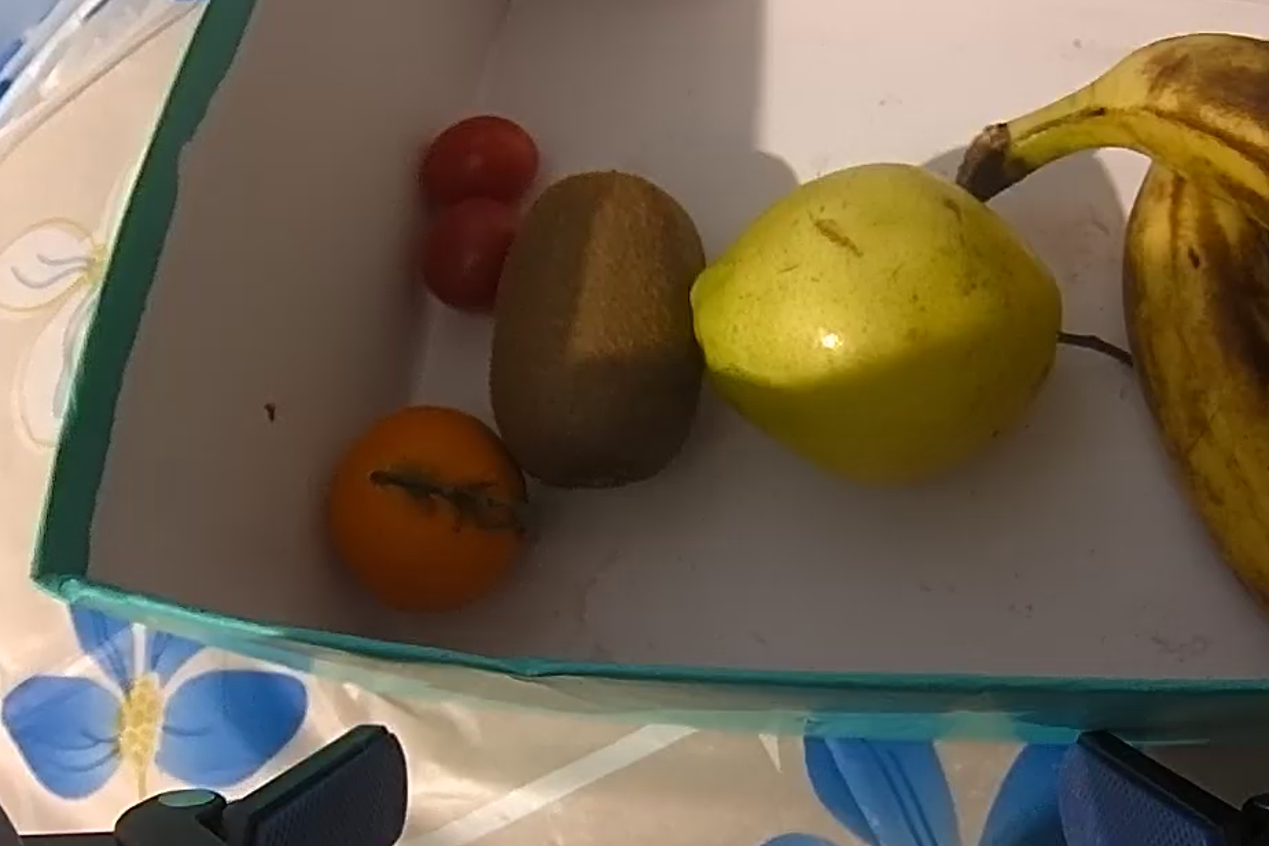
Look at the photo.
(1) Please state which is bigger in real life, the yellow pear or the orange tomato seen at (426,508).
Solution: The yellow pear.
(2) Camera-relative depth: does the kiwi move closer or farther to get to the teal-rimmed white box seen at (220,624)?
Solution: Closer.
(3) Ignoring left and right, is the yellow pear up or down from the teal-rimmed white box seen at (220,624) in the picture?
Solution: Up.
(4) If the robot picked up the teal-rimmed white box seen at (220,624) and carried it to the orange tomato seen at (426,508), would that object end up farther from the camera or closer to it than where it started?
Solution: Farther.
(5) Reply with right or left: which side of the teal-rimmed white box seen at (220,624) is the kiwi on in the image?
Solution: Right.
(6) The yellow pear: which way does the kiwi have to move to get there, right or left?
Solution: Right.
